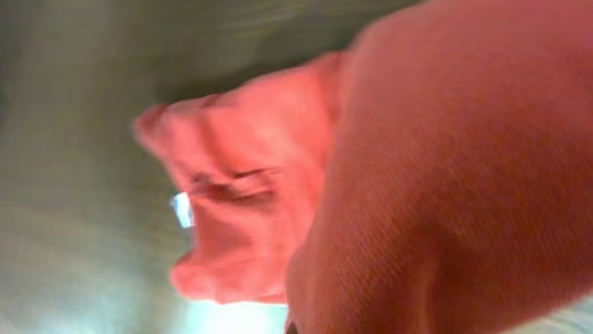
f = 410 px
**Question:** What is the distance between the camera and pixel (x=8, y=25), in centimeters? Roughly is fine. Say it as you would aloud.
**Answer:** Fifty-one centimetres.

**Question:** What distance is there between pixel (x=109, y=296) and pixel (x=340, y=5), in centimeters? Roughly is fine. Say it as you would aloud.
**Answer:** Forty-two centimetres.

**Question:** What's the depth to pixel (x=109, y=296), in centimeters? Roughly is fine. Say it as you would aloud.
**Answer:** Forty-eight centimetres.

